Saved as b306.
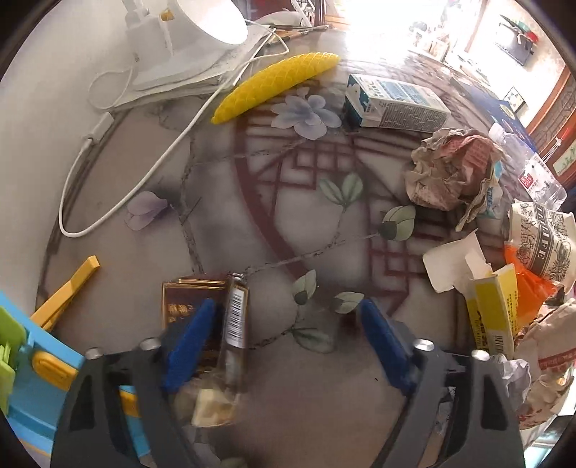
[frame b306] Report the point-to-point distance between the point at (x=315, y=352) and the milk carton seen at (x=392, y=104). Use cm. 21 centimetres.
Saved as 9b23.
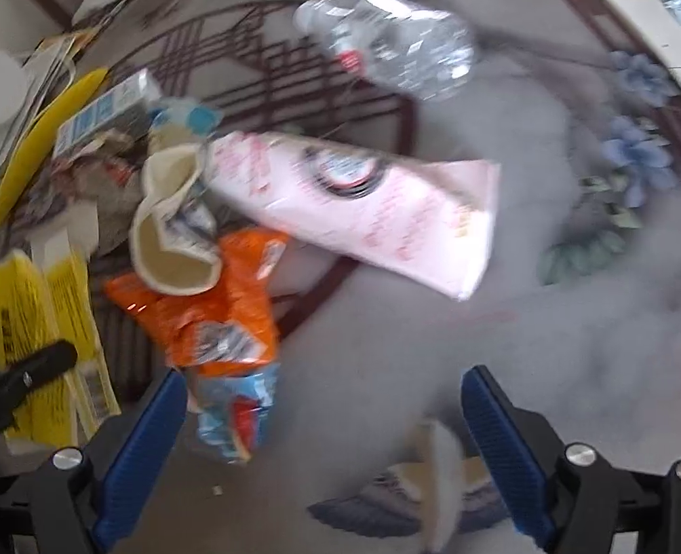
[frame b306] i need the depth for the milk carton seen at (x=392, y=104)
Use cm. 16 centimetres.
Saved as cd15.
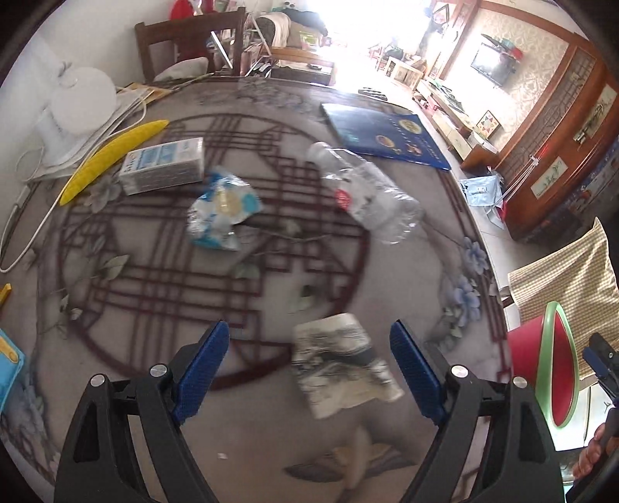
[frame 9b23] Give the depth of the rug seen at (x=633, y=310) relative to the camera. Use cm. 19 centimetres.
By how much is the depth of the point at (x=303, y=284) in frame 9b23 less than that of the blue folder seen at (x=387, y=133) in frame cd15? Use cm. 17 centimetres.
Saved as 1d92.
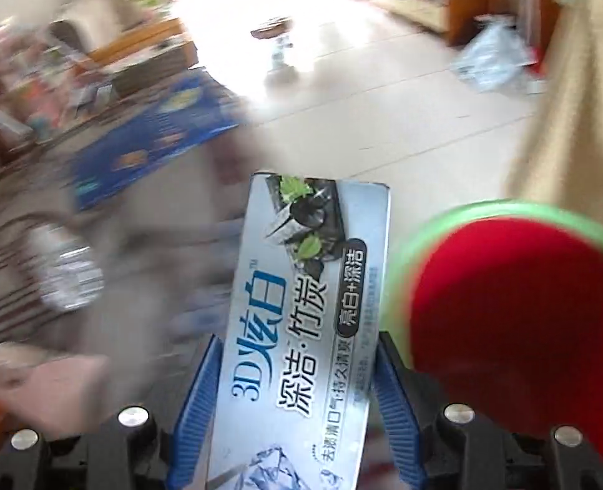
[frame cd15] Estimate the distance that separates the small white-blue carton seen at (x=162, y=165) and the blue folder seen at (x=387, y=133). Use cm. 40 centimetres.
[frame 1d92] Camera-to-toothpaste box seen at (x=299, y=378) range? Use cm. 10 centimetres.
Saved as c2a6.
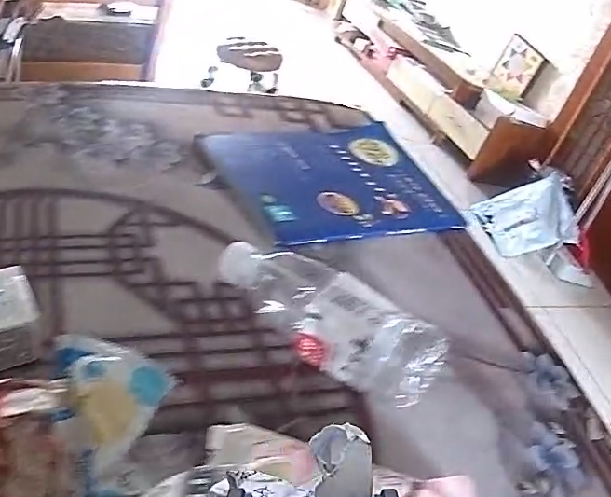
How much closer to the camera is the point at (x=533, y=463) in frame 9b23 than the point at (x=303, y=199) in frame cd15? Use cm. 21 centimetres.
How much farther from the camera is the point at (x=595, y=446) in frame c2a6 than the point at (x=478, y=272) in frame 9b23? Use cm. 22 centimetres.
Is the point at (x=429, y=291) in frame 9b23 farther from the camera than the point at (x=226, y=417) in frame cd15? Yep.
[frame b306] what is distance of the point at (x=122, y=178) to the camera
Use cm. 17 centimetres.
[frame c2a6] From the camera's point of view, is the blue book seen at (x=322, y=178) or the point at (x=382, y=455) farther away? The blue book seen at (x=322, y=178).
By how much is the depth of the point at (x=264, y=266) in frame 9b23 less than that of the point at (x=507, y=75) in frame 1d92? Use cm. 146 centimetres.
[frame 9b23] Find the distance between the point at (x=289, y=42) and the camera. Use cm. 34 centimetres.
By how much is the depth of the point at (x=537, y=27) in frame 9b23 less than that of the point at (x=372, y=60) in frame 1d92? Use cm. 184 centimetres.
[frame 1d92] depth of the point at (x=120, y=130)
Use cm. 57 centimetres.
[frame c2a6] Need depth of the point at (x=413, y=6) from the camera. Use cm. 353 centimetres.
